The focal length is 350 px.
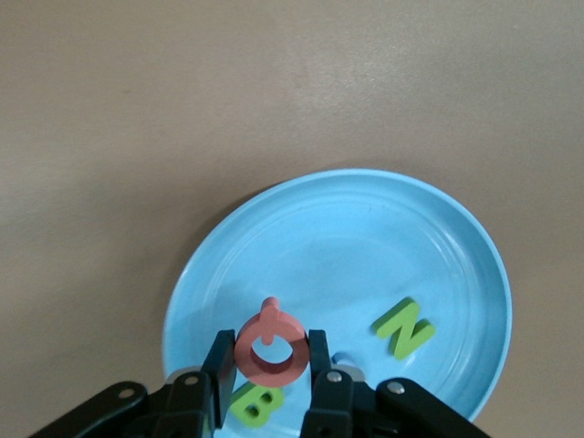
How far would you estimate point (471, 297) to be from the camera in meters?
0.216

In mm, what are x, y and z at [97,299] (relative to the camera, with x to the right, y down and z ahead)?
(-113, 46, 201)

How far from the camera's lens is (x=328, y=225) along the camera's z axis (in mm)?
203

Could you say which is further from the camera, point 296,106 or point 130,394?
point 296,106

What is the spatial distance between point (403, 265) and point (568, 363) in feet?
0.501

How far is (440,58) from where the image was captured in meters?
0.196

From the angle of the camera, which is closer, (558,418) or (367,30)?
(367,30)

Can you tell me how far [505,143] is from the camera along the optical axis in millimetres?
210

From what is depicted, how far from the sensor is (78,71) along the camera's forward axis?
0.177m

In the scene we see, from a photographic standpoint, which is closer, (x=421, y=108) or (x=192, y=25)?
(x=192, y=25)

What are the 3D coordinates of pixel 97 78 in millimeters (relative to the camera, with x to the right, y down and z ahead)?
(-100, -72, 178)

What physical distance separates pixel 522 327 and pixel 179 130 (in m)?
0.253

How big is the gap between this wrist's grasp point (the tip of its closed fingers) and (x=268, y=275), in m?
0.050

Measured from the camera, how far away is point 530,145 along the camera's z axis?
8.36 inches

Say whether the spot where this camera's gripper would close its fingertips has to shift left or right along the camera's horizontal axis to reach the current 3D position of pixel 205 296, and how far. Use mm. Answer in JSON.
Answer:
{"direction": "left", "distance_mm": 38}

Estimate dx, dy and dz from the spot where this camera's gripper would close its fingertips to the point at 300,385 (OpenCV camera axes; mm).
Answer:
(15, 45, 59)

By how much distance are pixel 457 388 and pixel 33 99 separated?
0.293 metres

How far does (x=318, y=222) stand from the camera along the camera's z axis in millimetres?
201

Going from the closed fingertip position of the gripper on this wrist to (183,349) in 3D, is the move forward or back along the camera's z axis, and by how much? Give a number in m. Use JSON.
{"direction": "forward", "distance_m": 0.028}

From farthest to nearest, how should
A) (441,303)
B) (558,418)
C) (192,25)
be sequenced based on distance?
(558,418) → (441,303) → (192,25)

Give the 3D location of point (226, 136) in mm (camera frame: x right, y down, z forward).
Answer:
(-36, -46, 191)

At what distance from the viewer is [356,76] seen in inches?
7.58

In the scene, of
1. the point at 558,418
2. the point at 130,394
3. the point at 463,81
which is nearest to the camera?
the point at 130,394

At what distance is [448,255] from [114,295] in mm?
198

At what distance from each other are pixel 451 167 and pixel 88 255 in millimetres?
215

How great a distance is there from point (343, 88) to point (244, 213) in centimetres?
8.8

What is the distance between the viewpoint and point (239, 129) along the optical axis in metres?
0.191
